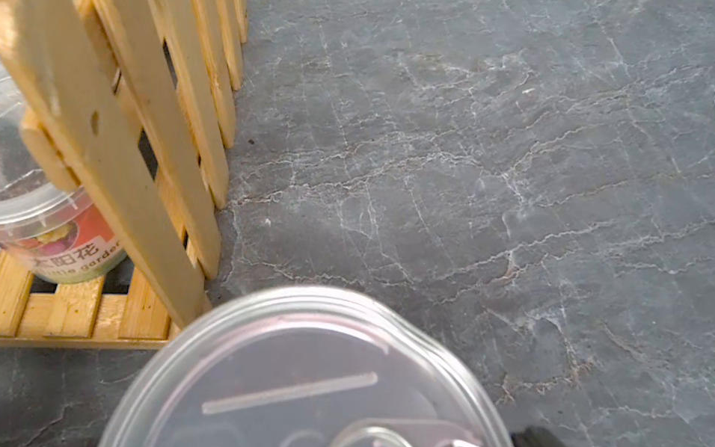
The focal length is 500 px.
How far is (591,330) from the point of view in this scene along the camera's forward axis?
0.805 ft

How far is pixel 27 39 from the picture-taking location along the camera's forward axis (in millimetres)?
81

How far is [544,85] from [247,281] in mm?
213

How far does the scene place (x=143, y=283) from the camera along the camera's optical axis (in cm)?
21.5

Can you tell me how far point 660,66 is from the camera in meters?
0.335

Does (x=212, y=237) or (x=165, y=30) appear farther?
(x=212, y=237)

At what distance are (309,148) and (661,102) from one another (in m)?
0.216

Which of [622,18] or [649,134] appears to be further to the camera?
[622,18]

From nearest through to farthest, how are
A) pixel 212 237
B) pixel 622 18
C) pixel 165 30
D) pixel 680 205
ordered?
pixel 165 30, pixel 212 237, pixel 680 205, pixel 622 18

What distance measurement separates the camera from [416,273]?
25.1 centimetres

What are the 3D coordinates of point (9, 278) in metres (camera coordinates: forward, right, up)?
(0.210, -0.155, -0.022)

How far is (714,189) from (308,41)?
0.804ft

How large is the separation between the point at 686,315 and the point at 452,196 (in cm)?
11.7

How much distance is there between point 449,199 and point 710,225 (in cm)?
13.3

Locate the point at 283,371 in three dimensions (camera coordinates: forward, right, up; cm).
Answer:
(9.7, -1.5, -2.6)

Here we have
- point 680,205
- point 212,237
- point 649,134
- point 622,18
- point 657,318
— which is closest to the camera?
point 212,237

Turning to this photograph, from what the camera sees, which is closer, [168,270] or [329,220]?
[168,270]

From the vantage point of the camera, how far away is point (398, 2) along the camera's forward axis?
1.146 ft

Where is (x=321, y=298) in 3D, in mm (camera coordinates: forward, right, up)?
(103, -8, -14)

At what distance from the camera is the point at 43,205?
0.158 meters

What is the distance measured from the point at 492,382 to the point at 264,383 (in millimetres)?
157

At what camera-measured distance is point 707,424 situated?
23.0 cm

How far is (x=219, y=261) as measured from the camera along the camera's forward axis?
0.800 feet
